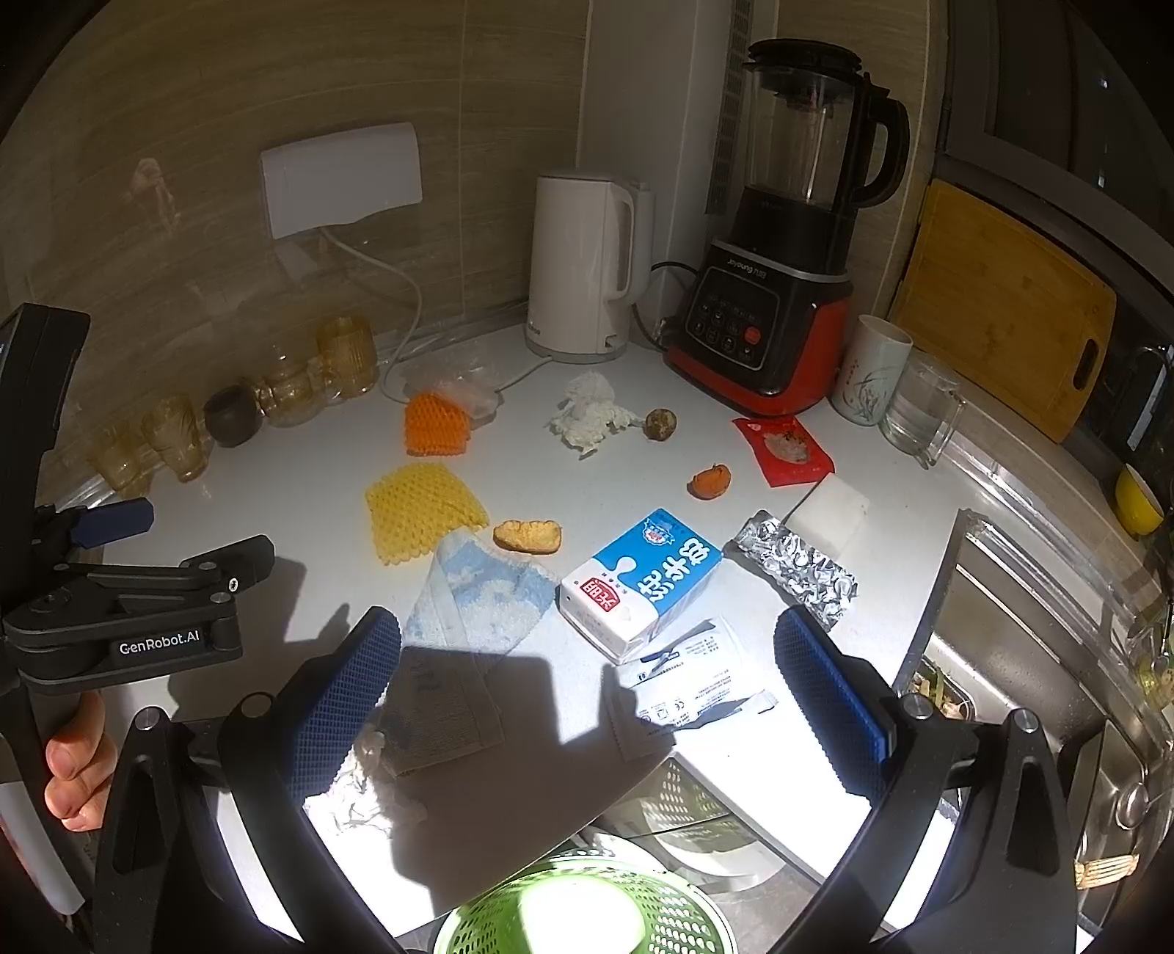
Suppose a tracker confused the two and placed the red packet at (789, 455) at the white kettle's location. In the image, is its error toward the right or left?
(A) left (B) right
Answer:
A
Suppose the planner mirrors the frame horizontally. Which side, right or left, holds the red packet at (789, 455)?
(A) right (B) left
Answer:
B
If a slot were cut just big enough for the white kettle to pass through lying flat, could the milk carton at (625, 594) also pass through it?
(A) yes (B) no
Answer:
A
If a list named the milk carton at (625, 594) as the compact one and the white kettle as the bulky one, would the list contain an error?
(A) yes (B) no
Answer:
B
